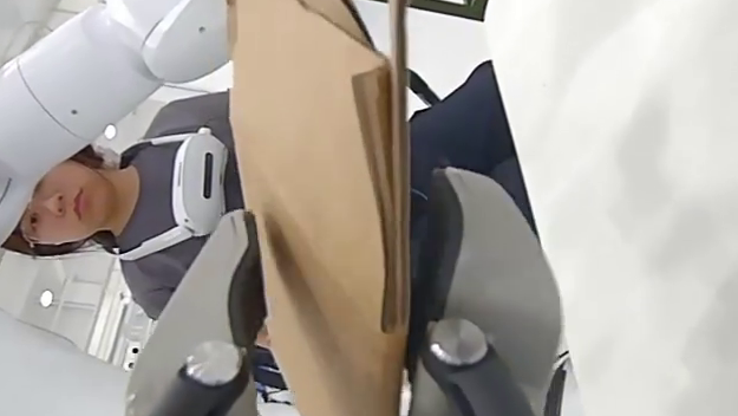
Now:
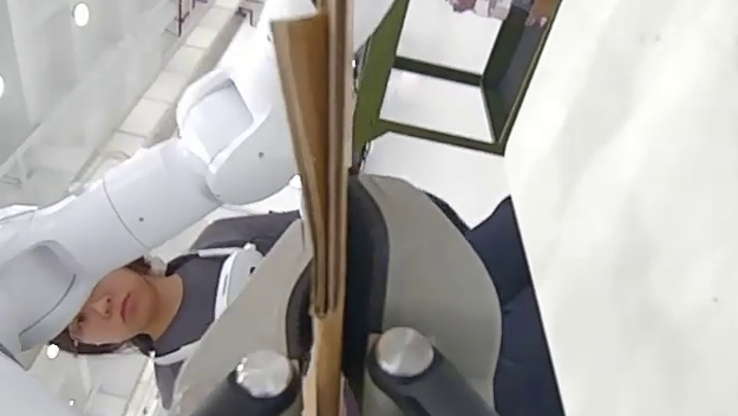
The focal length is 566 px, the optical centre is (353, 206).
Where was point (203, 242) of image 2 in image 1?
[156, 129]
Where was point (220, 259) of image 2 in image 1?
[174, 146]
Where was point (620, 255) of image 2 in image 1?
[627, 133]
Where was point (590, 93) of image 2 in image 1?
out of view
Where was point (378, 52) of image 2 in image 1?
out of view
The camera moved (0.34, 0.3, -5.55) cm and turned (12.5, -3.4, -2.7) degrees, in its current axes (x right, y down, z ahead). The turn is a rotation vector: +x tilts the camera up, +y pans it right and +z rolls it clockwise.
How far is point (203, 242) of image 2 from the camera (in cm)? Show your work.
Match in image 1: (156, 129)
Lens distortion: small
Without the rotation = (156, 129) rotated by (-12.5, 3.4, 2.7) degrees = (195, 245)
Disparity in x = 195 - 203 = -8 px, too small to triangulate
Depth by eye ≈ 108.8 cm
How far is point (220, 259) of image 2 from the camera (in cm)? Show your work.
Match in image 1: (174, 146)
Lens distortion: small
Without the rotation = (174, 146) rotated by (-12.5, 3.4, 2.7) degrees = (211, 262)
Disparity in x = 211 - 220 = -9 px, too small to triangulate
Depth by eye ≈ 102.7 cm
